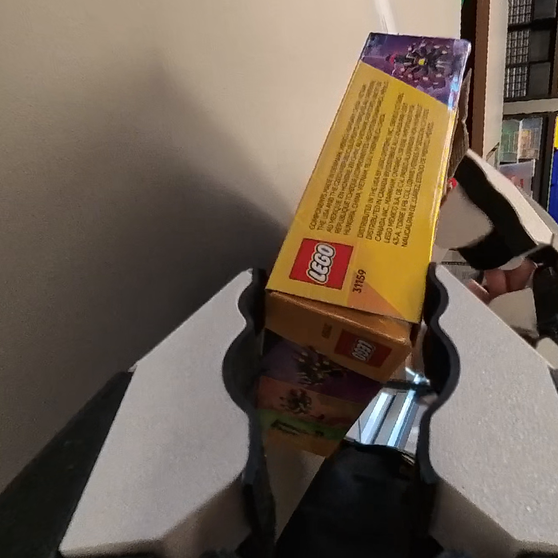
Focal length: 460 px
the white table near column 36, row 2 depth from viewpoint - 5.8 inches
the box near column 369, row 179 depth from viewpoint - 5.6 inches
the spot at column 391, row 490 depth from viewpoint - 13.3 inches
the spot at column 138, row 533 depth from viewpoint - 2.6 inches
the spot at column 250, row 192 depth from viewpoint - 9.8 inches
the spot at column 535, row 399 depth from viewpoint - 3.0 inches
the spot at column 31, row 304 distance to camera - 5.7 inches
